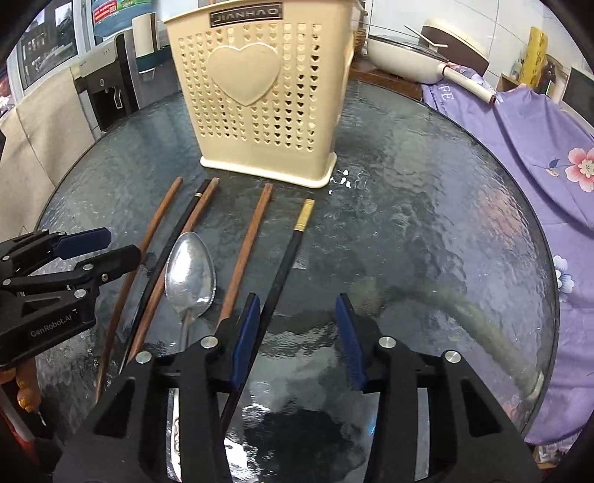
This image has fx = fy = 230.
[INFO] pixel x=175, y=206 minus the metal spoon at x=190, y=273 depth: 5.8 cm.
[INFO] distant one of pixel x=170, y=96, the black gold-banded chopstick at x=287, y=260: Pixel x=170, y=96.
[INFO] farther-by pixel x=454, y=229 vs the cream holder at x=259, y=93: 4.0 cm.
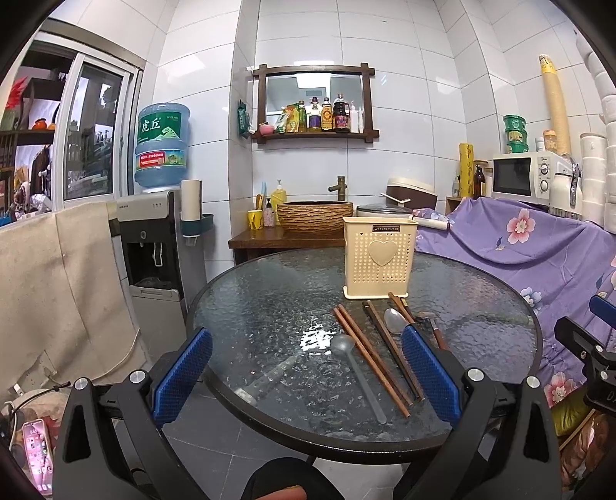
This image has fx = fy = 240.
[INFO] pixel x=124, y=336 minus pixel x=473, y=353 depth: 56.5 cm.
[INFO] distant one of pixel x=338, y=304, pixel x=426, y=348: Pixel x=338, y=304.
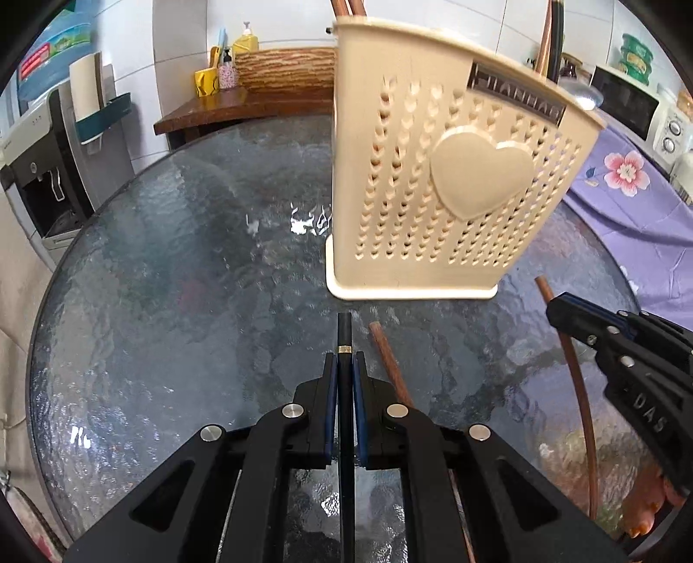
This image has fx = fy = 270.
[INFO] pixel x=495, y=302 minus pixel x=395, y=454 depth: 12.3 cm.
[INFO] distant one of the wooden side table at x=225, y=108, pixel x=266, y=368: The wooden side table at x=225, y=108.
